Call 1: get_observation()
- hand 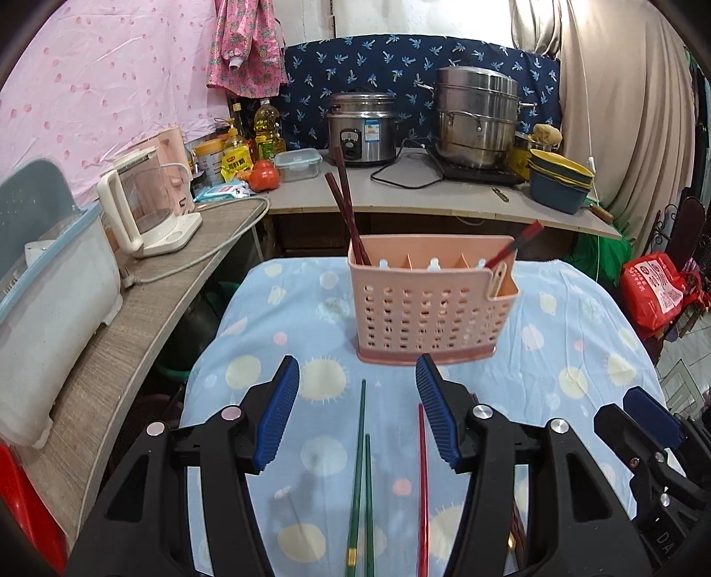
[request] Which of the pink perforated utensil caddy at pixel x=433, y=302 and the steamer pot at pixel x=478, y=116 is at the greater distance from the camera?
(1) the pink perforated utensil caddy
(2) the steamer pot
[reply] 2
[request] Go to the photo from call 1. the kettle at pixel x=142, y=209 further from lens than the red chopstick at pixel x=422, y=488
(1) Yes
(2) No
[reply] 1
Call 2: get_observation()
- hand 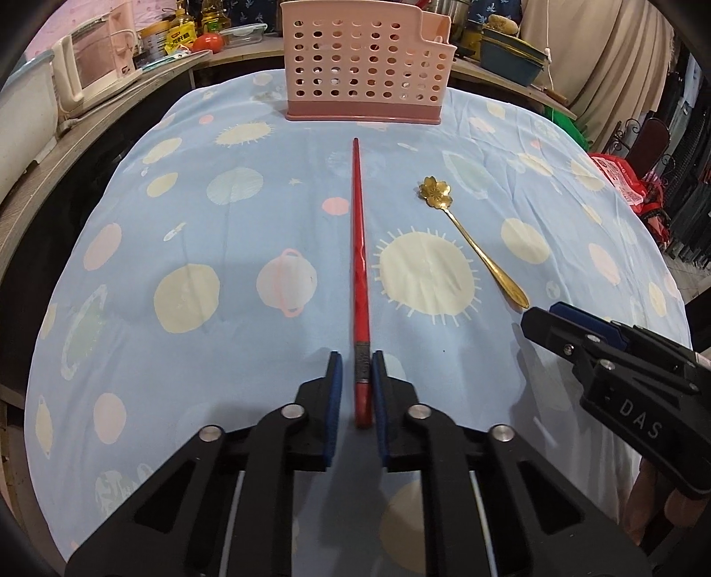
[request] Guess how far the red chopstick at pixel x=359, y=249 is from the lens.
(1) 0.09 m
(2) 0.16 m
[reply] 2
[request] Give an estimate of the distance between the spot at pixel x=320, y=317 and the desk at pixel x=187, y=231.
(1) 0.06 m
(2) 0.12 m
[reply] 2
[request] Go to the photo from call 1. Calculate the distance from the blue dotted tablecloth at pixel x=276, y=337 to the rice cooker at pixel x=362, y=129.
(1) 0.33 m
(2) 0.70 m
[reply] 2
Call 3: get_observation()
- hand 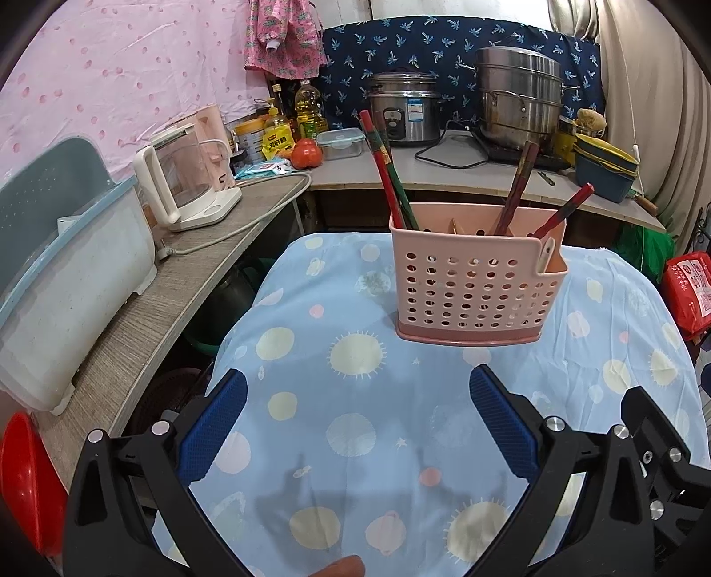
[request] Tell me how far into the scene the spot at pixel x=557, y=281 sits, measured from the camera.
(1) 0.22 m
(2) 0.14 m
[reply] 1
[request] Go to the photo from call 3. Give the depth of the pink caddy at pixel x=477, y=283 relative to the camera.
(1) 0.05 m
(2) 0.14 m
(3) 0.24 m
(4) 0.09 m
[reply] 3
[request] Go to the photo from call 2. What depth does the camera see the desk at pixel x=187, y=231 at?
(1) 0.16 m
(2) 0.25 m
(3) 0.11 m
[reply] 1
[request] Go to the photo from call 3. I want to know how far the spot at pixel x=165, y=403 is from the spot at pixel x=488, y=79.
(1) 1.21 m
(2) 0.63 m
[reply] 1
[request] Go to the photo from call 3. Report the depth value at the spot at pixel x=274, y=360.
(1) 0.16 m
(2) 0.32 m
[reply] 2
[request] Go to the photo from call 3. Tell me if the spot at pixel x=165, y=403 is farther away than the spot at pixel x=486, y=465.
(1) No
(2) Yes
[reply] 2
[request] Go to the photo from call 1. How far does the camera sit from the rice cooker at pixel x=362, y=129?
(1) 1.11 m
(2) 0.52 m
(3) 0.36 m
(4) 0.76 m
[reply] 4
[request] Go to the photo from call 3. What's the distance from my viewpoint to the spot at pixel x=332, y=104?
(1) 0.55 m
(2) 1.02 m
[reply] 2
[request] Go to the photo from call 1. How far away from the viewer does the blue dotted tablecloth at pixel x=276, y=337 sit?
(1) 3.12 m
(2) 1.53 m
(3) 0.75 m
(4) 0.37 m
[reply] 4
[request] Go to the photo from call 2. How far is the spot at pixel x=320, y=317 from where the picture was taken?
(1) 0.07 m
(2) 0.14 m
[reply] 2
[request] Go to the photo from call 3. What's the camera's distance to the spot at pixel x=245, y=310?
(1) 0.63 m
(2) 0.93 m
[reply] 1
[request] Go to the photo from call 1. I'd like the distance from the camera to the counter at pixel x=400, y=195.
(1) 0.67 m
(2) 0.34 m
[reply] 1
